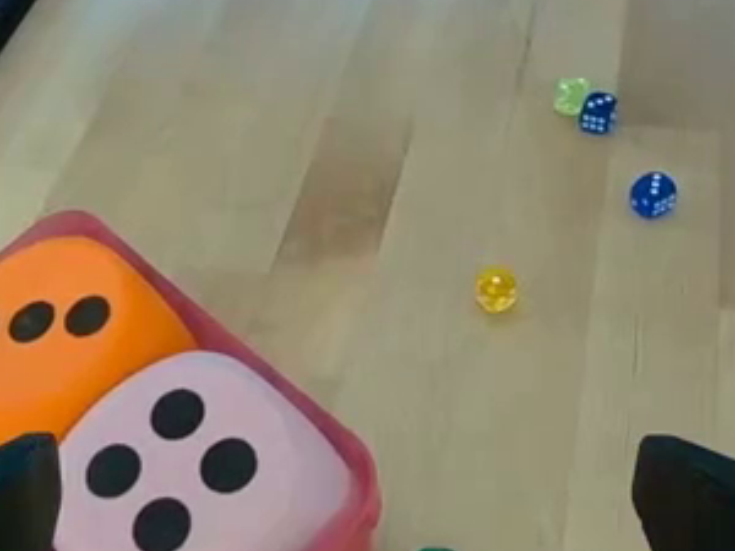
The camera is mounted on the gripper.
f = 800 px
(1) The orange die @ <57, 334> vs the pink die @ <187, 483>: is the first one farther from the camera?
[1] No
[2] Yes
Solution: 2
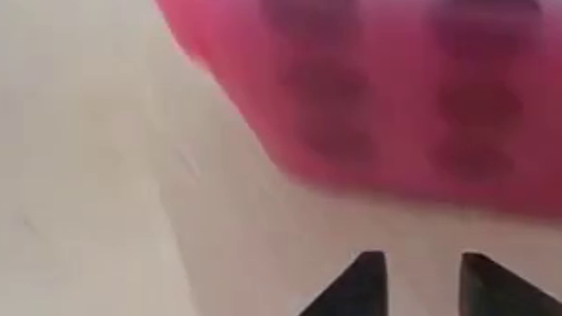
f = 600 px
(2) The surface at <32, 186> vs the surface at <509, 228>: is the first one farther from the camera?
[1] Yes
[2] No
Solution: 1
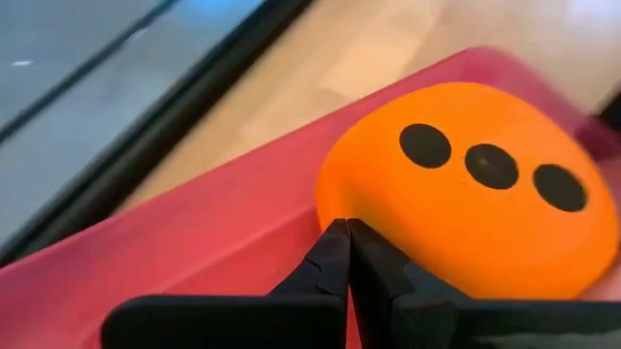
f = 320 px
(3) The surface at <301, 229> vs the surface at <179, 134>: is the first one farther from the camera?
[1] Yes
[2] No
Solution: 2
